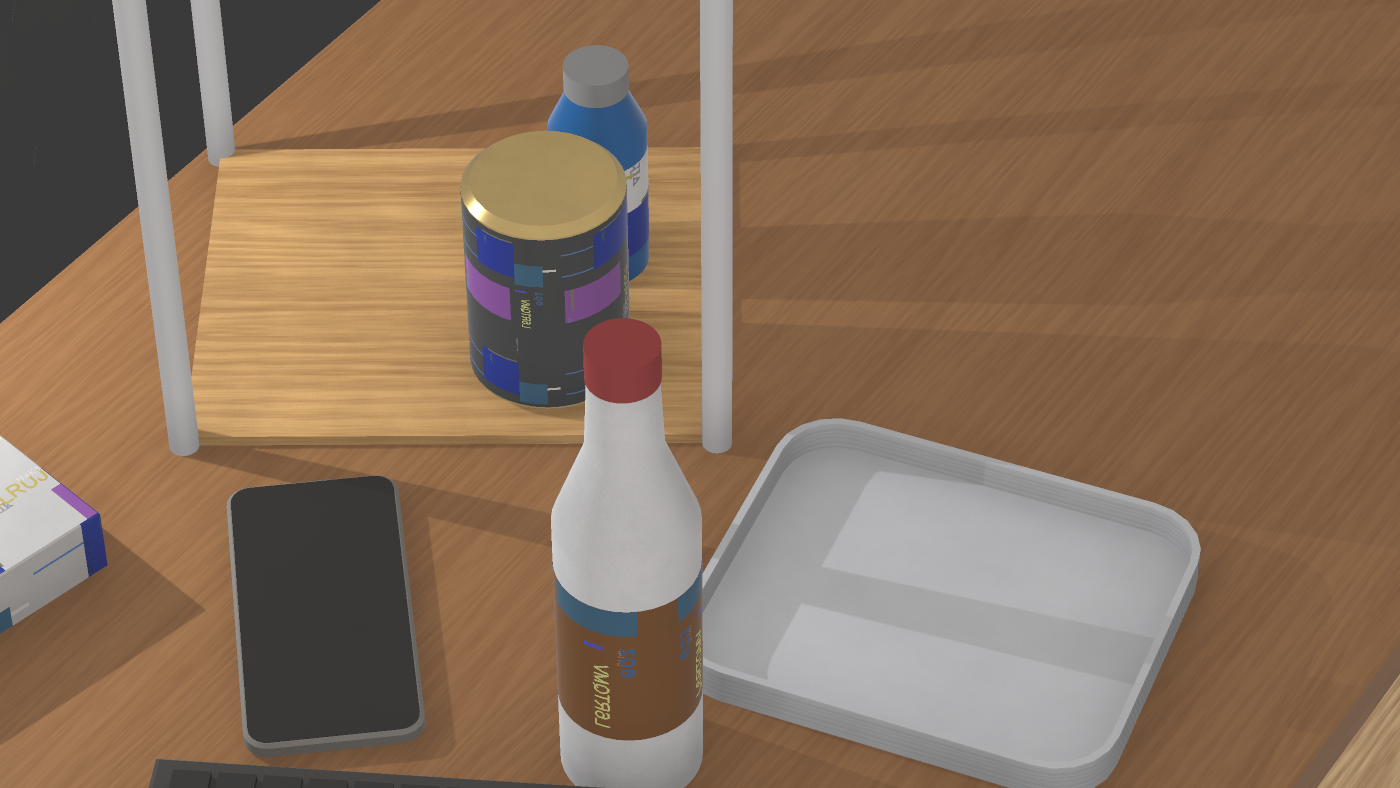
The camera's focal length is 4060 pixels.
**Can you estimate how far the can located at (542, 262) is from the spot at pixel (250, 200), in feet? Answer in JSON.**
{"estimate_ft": 0.8}

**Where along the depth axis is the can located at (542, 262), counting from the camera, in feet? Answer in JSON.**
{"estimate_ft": 5.9}

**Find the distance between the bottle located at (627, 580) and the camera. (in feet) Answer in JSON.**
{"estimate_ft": 5.2}

